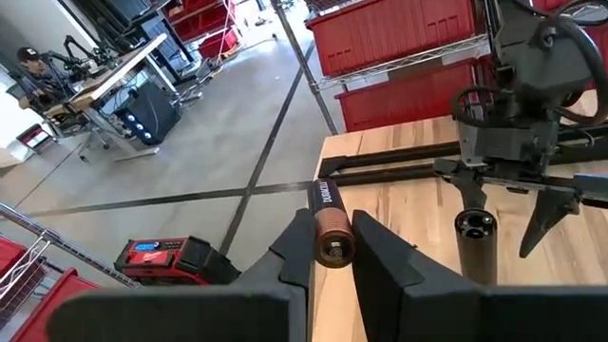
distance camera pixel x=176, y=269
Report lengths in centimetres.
I'd estimate 121.4 centimetres.
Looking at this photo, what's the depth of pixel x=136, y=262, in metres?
Around 1.321 metres.
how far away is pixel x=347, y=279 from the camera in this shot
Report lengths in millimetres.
Its depth is about 534 millimetres.
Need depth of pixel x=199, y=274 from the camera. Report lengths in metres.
1.232 metres, roughly.
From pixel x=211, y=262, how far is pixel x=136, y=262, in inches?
It comes to 13.5 inches.
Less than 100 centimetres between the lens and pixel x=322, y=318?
Yes.
